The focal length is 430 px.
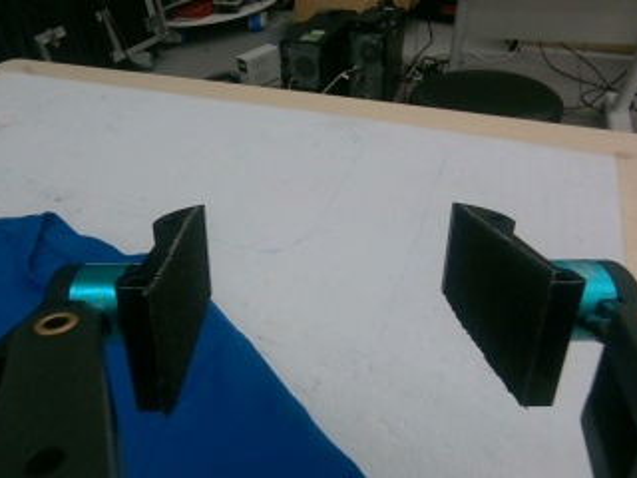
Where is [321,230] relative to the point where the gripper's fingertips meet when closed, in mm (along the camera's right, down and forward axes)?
(2, -13, 205)

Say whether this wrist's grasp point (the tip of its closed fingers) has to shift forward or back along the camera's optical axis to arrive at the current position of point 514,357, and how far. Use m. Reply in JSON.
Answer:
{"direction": "back", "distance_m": 0.028}

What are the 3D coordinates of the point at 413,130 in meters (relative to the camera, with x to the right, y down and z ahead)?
(0.088, -0.102, 0.414)

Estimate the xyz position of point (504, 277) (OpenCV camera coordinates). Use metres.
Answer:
(0.036, 0.008, 0.087)

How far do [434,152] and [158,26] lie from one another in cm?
251.0

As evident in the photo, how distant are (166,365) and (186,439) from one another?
0.500 feet

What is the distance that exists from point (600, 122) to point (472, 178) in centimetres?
163.4

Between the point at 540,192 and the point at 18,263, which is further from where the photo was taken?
the point at 540,192

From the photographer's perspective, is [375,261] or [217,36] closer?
[375,261]

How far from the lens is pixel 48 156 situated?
0.42 meters

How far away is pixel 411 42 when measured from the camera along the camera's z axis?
6.877 ft

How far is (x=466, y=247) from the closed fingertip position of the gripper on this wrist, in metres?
0.04

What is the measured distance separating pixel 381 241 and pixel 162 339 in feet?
0.79

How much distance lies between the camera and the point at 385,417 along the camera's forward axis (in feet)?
0.71

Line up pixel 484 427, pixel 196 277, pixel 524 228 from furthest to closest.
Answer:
pixel 524 228 → pixel 484 427 → pixel 196 277

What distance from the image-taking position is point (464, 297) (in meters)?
0.10

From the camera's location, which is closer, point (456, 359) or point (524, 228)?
point (456, 359)

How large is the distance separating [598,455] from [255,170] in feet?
1.10

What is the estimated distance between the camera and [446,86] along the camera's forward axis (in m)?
0.99

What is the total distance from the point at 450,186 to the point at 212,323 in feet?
0.70

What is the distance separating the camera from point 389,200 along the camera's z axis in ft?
1.11

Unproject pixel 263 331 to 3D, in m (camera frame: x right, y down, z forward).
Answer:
(-0.033, 0.055, 0.255)

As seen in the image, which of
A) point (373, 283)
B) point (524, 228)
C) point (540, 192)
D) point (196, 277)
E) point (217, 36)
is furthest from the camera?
point (217, 36)

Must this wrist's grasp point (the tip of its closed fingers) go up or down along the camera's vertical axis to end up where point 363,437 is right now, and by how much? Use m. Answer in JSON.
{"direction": "down", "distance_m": 0.088}

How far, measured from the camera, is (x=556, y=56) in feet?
6.83

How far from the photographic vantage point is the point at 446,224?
0.32 metres

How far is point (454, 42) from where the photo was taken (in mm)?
1615
